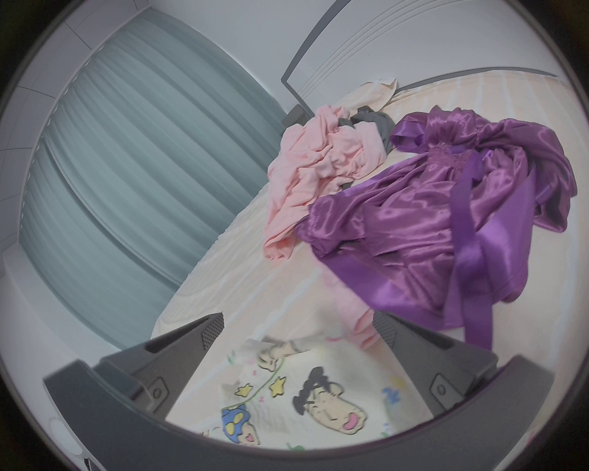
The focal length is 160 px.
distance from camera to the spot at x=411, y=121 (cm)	18
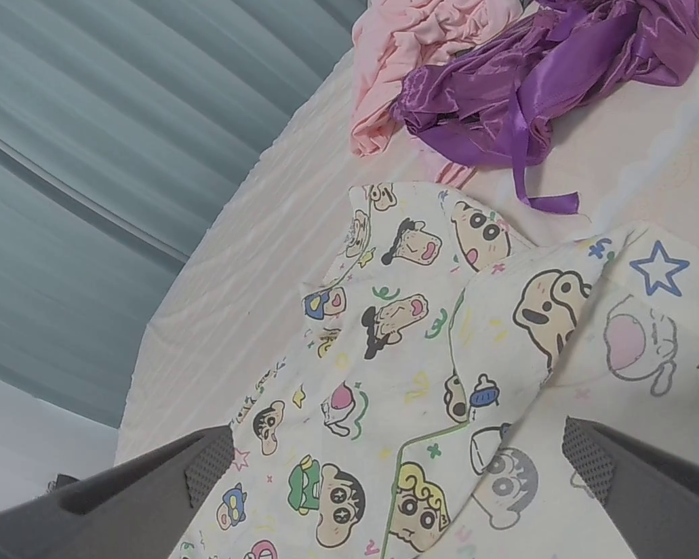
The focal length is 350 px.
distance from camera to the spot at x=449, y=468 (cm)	17
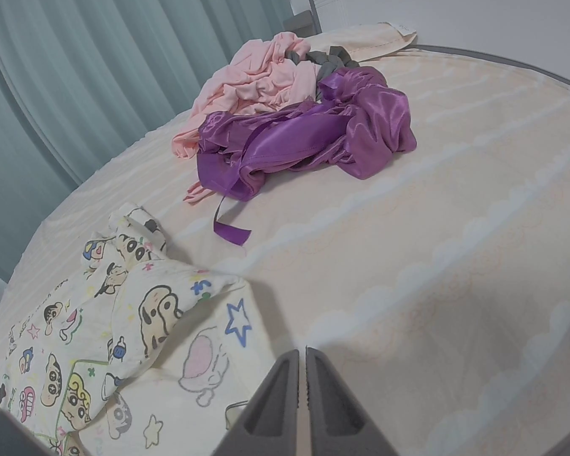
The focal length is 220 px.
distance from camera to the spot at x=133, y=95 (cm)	101
